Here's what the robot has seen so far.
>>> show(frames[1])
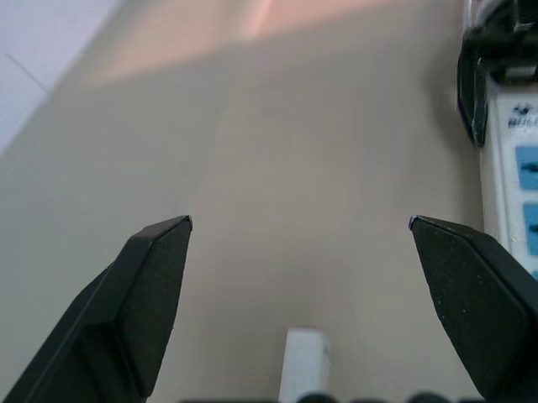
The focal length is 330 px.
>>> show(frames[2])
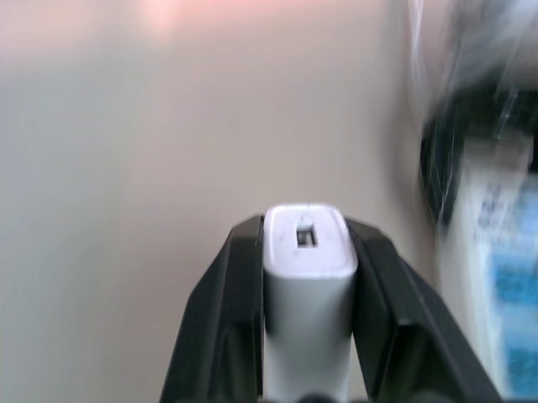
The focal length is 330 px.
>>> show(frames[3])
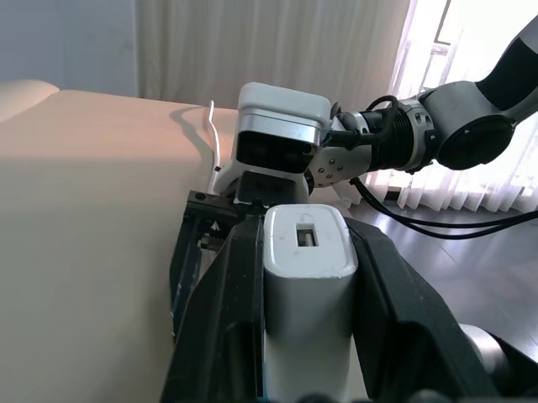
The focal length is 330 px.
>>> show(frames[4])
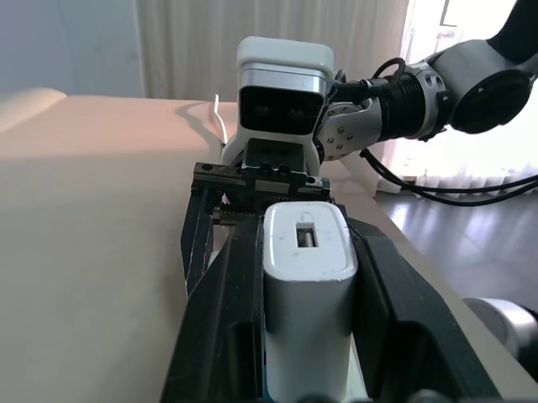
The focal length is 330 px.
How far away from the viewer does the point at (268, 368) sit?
Somewhere near 0.087 m.

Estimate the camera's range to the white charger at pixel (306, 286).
Somewhere near 0.073 m.

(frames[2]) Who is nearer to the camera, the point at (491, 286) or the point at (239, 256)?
The point at (239, 256) is the nearer one.

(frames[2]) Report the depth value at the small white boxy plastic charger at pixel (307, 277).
0.070 m or so.

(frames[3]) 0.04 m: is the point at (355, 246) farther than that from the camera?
Yes.

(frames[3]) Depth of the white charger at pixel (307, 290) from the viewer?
It's about 0.073 m away.

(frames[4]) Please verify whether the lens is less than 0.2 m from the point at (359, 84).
No.

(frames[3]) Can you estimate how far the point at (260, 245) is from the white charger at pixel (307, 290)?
About 0.015 m apart.

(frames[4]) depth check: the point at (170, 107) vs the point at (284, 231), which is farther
The point at (170, 107) is deeper.

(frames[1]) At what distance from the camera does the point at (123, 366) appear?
The depth is 0.064 m.

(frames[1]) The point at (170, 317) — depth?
0.083 m.

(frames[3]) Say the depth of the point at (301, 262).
0.076 m.

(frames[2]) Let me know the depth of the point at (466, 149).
The camera is 0.189 m from the point at (466, 149).

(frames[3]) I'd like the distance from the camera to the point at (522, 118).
0.267 m.

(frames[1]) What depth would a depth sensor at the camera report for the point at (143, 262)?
It's roughly 0.069 m from the lens.

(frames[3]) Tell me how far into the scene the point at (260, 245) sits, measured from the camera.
That's 0.079 m.

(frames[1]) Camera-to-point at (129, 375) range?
0.066 m from the camera.

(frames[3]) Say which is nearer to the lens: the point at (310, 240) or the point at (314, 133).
The point at (310, 240) is nearer the lens.

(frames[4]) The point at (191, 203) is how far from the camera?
0.175 m, roughly.

